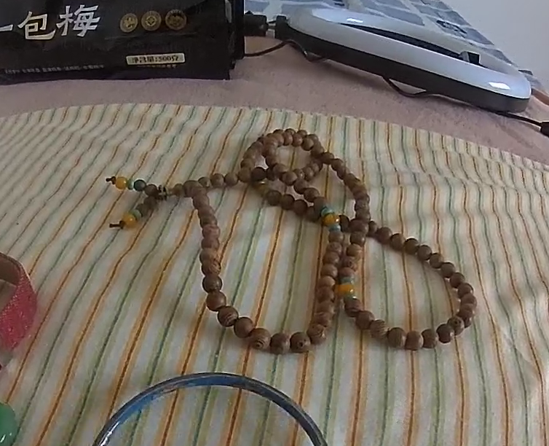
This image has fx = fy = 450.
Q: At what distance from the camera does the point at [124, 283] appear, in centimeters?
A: 15.9 cm
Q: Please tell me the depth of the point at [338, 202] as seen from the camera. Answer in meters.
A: 0.208 m
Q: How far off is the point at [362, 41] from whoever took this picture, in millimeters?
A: 350 mm
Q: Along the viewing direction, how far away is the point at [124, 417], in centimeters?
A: 11.5 cm
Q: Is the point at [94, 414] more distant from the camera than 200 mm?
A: No
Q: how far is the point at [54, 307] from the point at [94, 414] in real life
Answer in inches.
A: 1.9 in
